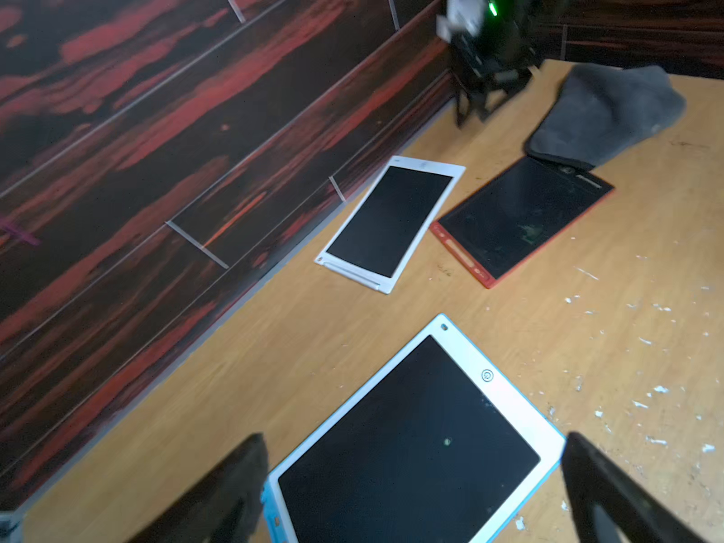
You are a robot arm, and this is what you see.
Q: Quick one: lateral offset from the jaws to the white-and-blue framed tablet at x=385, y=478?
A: left by 2.2 centimeters
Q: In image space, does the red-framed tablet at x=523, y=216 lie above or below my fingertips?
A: above
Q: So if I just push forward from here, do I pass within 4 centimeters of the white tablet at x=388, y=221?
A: no
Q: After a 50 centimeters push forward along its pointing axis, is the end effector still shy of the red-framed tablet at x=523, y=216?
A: no
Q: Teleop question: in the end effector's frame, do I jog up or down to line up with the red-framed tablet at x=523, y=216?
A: down
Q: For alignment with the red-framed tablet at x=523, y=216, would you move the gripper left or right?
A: right
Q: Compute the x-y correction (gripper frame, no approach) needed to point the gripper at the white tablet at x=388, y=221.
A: left by 3.1 centimeters, down by 6.5 centimeters
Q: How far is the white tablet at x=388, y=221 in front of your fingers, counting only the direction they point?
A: 42.1 centimeters
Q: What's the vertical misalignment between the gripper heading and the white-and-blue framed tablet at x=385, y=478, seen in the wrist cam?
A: down by 22.4 centimeters
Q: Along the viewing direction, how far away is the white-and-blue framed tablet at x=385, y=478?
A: 30.8 centimeters
